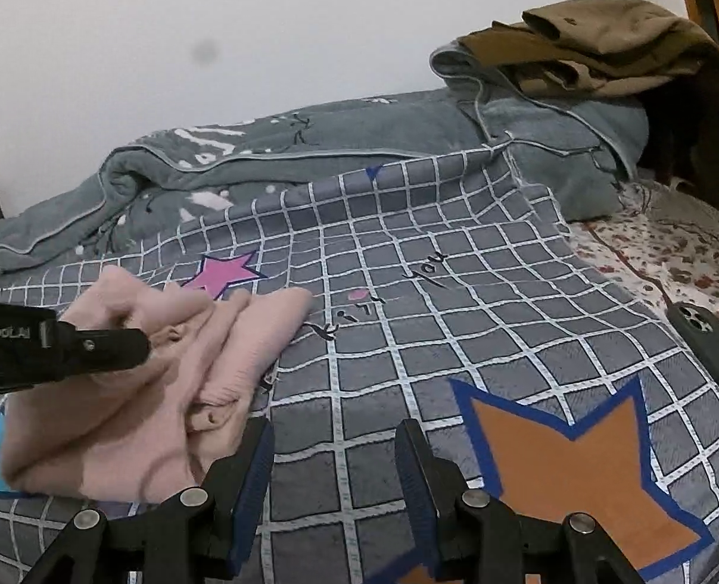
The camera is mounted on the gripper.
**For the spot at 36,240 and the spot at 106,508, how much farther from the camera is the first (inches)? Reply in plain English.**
Relative to the spot at 106,508, the spot at 36,240 is further back by 14.1 in.

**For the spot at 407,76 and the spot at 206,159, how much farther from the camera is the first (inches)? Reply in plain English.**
Relative to the spot at 206,159, the spot at 407,76 is further back by 7.6 in.

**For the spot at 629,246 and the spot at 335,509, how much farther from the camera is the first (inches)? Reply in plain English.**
Relative to the spot at 335,509, the spot at 629,246 is further back by 9.6 in.

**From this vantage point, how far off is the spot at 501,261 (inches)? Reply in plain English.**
From the look of it, the spot at 501,261 is 15.0 in from the camera.

